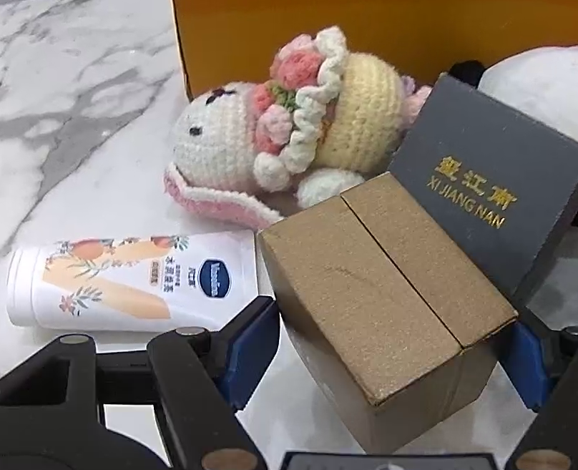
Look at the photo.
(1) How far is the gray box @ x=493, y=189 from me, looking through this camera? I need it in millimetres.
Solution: 190
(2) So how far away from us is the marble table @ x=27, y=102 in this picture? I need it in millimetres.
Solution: 362
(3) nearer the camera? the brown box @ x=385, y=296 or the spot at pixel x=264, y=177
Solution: brown box @ x=385, y=296
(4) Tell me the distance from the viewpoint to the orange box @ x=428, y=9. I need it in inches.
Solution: 9.5
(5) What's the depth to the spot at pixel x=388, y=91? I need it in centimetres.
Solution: 21.2
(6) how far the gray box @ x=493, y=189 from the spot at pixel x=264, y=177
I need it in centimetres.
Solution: 9.4
